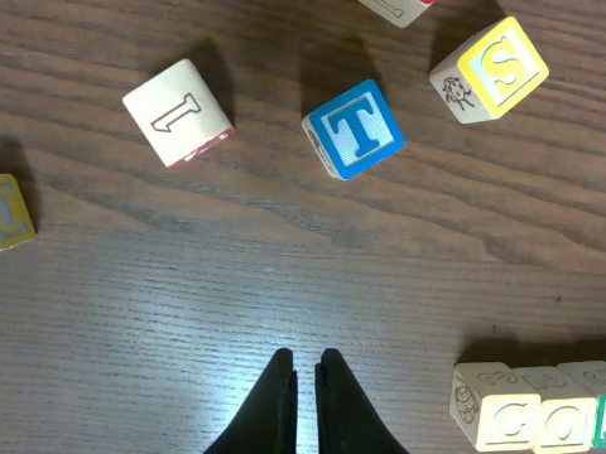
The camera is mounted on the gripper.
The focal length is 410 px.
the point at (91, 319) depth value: 19.5 centimetres
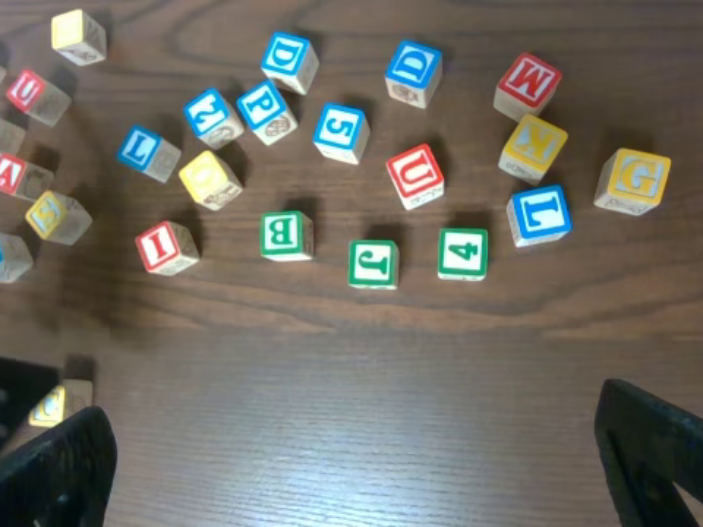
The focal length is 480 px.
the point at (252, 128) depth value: 34.3 centimetres
